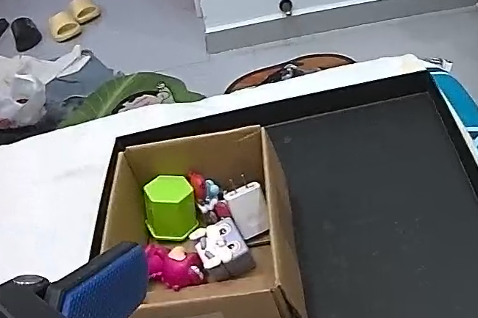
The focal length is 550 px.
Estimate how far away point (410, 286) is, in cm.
49.8
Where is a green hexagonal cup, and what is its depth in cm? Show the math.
Position in the image: (170, 207)
Edges: (145, 210), (196, 205)
Size in the image = √((196 − 145)² + (210 − 205)²) = 51 px
Real size ≈ 5.3 cm
Distance from the camera = focal length × real size ÷ size in the image = 550 × 5.3 ÷ 51 = 57.2 cm
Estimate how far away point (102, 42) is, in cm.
190.2
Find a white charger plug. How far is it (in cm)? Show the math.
Position in the image: (248, 207)
Edges: (240, 187), (261, 234)
Size in the image = √((261 − 240)² + (234 − 187)²) = 51 px
Real size ≈ 5.3 cm
Distance from the camera = focal length × real size ÷ size in the image = 550 × 5.3 ÷ 51 = 57.2 cm
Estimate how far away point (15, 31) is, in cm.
194.6
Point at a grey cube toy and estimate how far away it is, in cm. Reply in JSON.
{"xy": [223, 251], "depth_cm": 49.9}
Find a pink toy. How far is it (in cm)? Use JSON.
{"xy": [175, 265], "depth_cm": 50.1}
